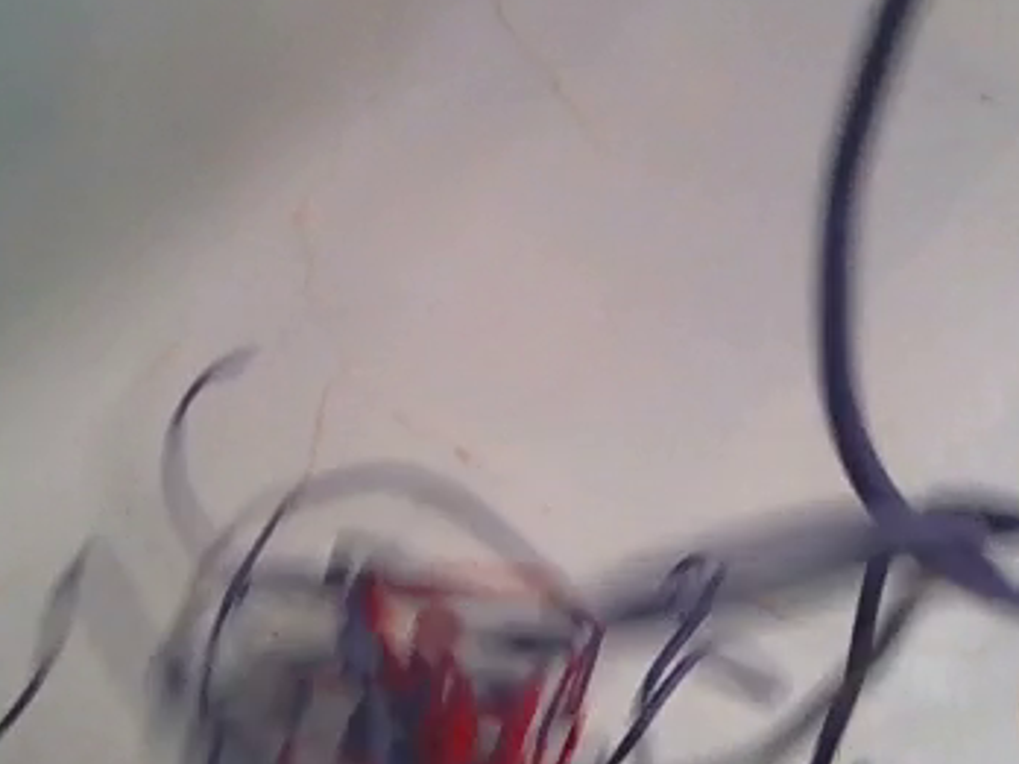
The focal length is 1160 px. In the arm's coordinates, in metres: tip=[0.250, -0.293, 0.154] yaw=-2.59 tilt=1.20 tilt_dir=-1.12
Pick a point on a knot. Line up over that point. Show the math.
Knot: pixel (1017, 557)
Where the gripper would land: below the picture
Gap right in the picture ≈ 0.190 m
Gap up in the picture ≈ 0.100 m
Picture right, in the arm's axes = (cos(yaw), sin(yaw)) = (cos(-2.59), sin(-2.59)) = (-0.852, -0.524)
Picture up, in the arm's axes = (-sin(yaw), cos(yaw)) = (0.524, -0.852)
Move = gap right × picture right + gap up × picture up = 0.190 × (-0.852, -0.524) + 0.100 × (0.524, -0.852) = (-0.109, -0.185) m
Goal = tip + move = (0.250, -0.293) + (-0.109, -0.185) = (0.141, -0.478) m
Length of the move = √((-0.109)² + (-0.185)²) = 0.215 m
Lined up already (within 0.02 m)? 0.215 ≥ 0.02, so no
